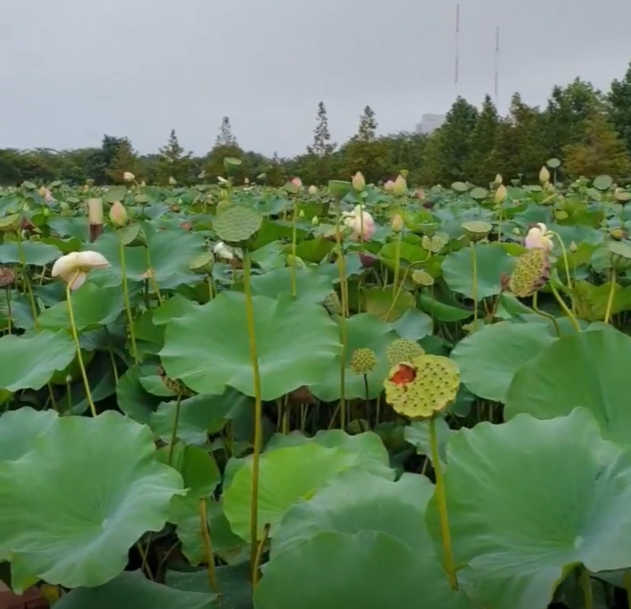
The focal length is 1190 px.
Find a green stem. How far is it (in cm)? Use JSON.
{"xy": [258, 411], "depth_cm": 216.8}
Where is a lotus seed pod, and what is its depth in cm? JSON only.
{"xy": [423, 386], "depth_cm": 176.5}
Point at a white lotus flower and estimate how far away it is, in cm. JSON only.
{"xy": [78, 266], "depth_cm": 295.6}
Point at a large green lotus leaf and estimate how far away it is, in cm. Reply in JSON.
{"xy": [228, 351], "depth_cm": 257.7}
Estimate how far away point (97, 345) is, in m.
3.294
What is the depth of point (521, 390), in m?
2.265
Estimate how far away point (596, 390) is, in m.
2.280
